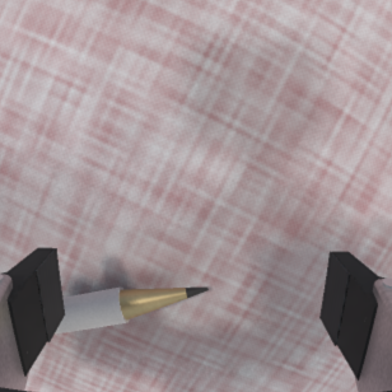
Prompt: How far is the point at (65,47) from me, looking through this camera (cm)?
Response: It's about 13.4 centimeters away.

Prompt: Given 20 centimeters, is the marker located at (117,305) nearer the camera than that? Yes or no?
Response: yes

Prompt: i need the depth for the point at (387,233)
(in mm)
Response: I'd say 151 millimeters.

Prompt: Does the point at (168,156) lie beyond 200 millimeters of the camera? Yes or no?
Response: no

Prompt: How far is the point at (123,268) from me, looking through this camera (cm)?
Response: 15.3 centimeters, roughly.

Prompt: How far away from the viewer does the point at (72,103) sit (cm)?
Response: I'd say 13.9 centimeters.

